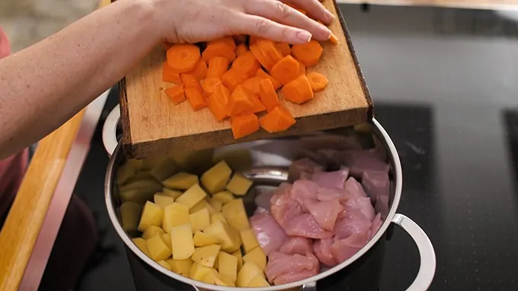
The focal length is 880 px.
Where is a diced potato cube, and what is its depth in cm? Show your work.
Pixel: (224, 235)
Endpoints: (209, 226), (240, 246)
Size in the image = √((240 − 209)² + (246 − 226)²) = 37 px
Actual size ≈ 3.2 cm
Distance = focal length × actual size / size in the image = 880 × 3.2 / 37 = 76.1 cm
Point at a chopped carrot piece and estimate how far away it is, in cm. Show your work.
Pixel: (277, 120)
Endpoints: (259, 124), (292, 116)
Size in the image = √((292 − 259)² + (124 − 116)²) = 34 px
Actual size ≈ 2.7 cm
Distance = focal length × actual size / size in the image = 880 × 2.7 / 34 = 69.9 cm
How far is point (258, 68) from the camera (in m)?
0.710
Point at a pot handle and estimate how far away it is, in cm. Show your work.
Pixel: (111, 130)
Endpoints: (108, 155), (117, 104)
Size in the image = √((117 − 108)² + (155 − 104)²) = 52 px
Actual size ≈ 4.4 cm
Distance = focal length × actual size / size in the image = 880 × 4.4 / 52 = 74.5 cm
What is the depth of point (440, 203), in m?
0.788
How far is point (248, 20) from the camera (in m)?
0.705
